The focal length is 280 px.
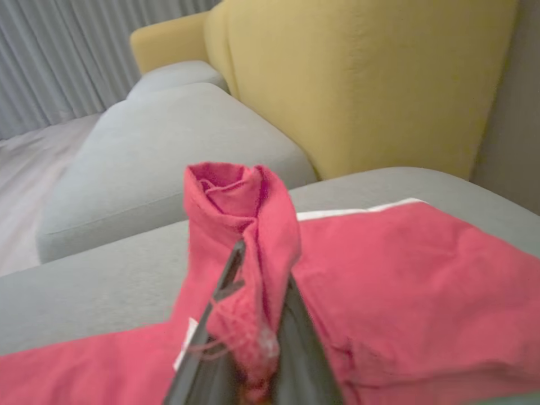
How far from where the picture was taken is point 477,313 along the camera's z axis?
0.535 feet

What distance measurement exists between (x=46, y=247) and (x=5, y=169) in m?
2.26

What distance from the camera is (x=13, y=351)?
7.81 inches

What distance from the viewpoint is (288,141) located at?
0.61 meters

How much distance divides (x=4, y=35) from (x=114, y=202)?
140.17 inches

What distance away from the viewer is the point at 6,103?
111.18 inches

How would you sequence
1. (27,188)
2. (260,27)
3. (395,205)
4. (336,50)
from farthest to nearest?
(27,188) → (260,27) → (336,50) → (395,205)

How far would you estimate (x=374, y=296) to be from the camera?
6.91 inches

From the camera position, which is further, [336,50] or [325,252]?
[336,50]

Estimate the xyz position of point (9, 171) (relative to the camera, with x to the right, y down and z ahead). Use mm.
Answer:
(-1907, -236, 1887)

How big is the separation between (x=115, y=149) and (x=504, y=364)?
744 mm

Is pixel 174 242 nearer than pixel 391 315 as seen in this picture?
No

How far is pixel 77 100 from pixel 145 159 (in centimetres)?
327.1

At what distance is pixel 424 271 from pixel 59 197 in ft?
2.03

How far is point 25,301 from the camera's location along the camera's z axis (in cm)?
25.6

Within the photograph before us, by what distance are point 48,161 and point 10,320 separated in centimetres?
219.3

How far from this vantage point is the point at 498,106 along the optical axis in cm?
52.7

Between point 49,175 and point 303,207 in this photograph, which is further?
point 49,175

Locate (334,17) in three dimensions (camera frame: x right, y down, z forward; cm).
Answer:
(9.3, -27.1, 42.7)

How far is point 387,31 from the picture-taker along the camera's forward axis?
40.4 centimetres

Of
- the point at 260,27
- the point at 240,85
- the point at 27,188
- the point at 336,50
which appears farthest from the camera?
the point at 27,188

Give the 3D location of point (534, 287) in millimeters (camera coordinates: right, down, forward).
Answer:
(166, 53, 173)

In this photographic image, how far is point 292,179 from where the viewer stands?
0.55 m
